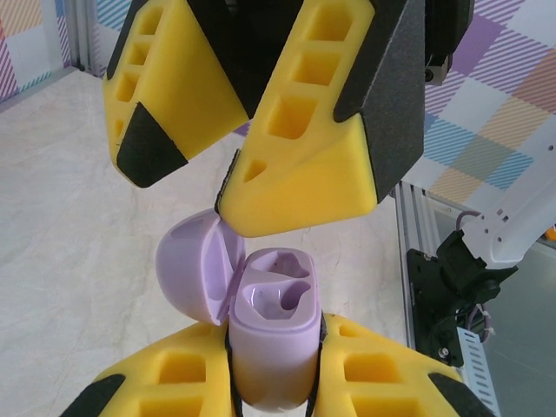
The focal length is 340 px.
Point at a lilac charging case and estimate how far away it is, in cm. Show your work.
Pixel: (267, 294)
Opposite edges: (193, 216), (314, 378)
Size in the image = sqrt((314 - 193)^2 + (378 - 216)^2) = 202 px
Actual size ≈ 4.5 cm
Distance = focal length * actual size / size in the image = 340 * 4.5 / 202 = 7.6 cm
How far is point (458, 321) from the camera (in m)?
0.56
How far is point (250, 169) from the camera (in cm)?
7.8
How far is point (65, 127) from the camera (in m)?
0.56
